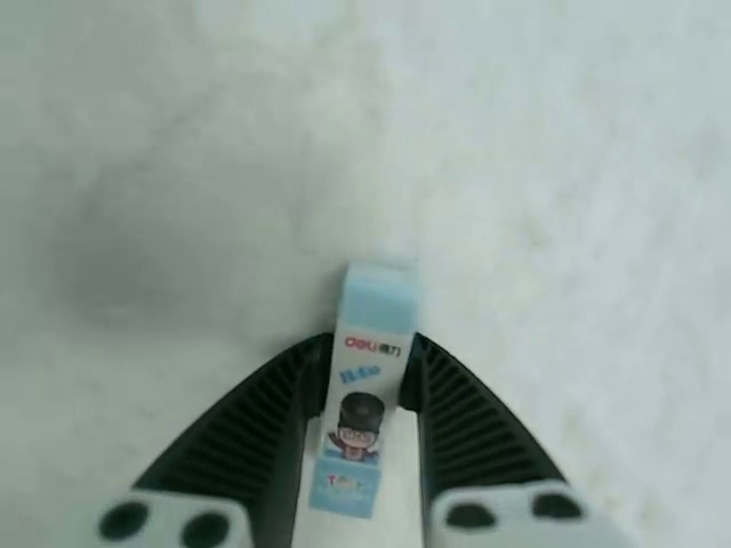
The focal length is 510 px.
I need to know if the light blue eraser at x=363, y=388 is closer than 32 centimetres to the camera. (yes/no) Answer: yes
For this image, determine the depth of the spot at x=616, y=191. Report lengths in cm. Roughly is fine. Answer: about 13 centimetres
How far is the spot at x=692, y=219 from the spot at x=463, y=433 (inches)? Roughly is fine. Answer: about 4 inches
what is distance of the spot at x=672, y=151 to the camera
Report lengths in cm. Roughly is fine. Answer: about 13 centimetres
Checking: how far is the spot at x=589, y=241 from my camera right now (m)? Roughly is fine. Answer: about 0.14 metres
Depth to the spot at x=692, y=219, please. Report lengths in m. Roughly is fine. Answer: about 0.14 metres
